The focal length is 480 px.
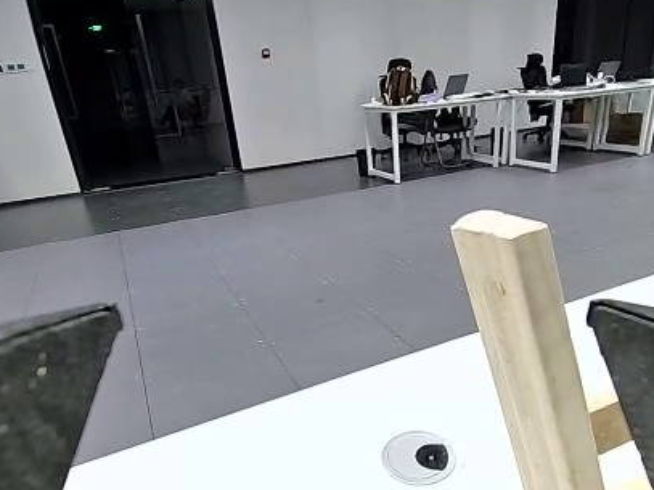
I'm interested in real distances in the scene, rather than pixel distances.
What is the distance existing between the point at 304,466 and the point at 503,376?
10.06 inches

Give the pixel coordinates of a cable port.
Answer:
[433, 457]

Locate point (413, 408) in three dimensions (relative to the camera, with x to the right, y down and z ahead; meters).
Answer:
(0.083, 0.158, 0.449)

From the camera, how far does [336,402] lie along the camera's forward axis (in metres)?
0.474

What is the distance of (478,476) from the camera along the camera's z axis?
0.356 metres

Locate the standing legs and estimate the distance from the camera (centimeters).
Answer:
(545, 424), 17.8 centimeters

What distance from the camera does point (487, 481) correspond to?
350mm

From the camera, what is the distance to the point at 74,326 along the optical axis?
87 mm

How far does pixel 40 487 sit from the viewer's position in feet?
0.245

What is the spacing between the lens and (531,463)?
7.75 inches

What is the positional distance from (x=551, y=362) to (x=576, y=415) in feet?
0.092

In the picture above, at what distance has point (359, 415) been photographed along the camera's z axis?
45.1cm

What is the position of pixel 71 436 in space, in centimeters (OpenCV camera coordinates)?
(-4.2, 3.2, 8.4)

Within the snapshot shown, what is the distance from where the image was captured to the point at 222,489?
38.1cm
